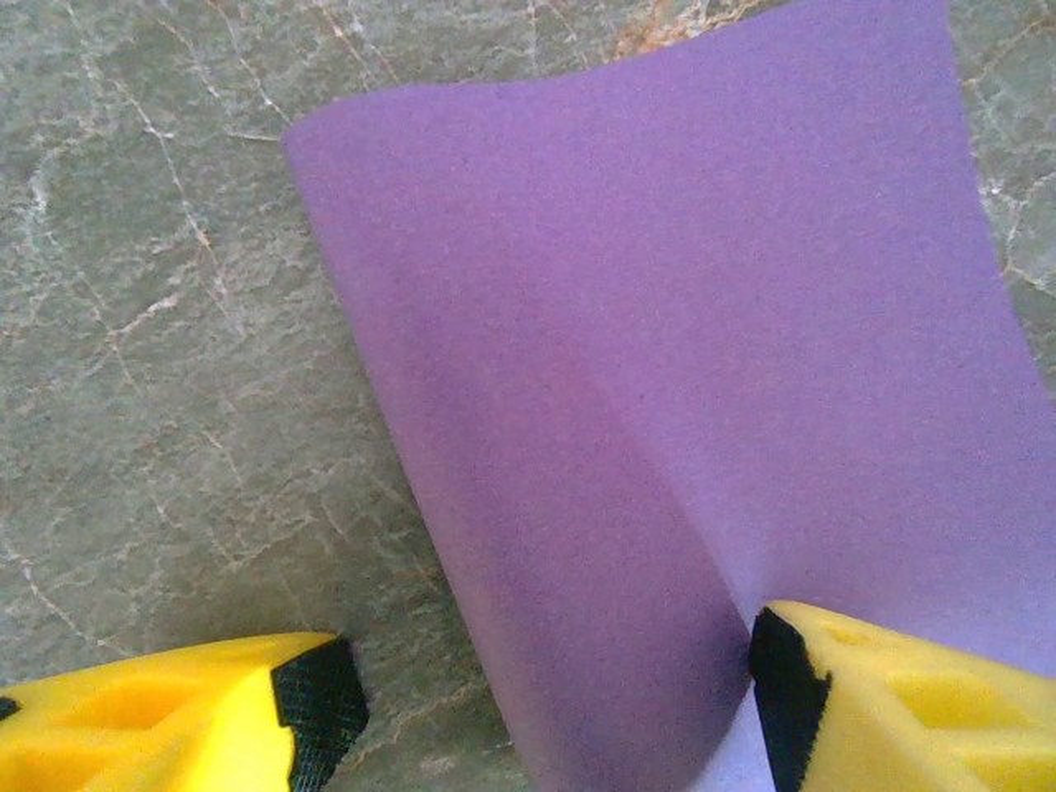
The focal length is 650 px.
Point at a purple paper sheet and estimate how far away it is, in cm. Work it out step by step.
Pixel: (690, 342)
Edge pixels: (407, 472), (1012, 311)
Apparent size = √((1012 − 407)² + (472 − 311)²) = 626 px
Actual size ≈ 9.0 cm
Depth = focal length × actual size / apparent size = 650 × 9.0 / 626 = 9.3 cm
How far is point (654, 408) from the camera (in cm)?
9.0
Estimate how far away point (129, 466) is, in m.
0.086
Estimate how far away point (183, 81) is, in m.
0.082
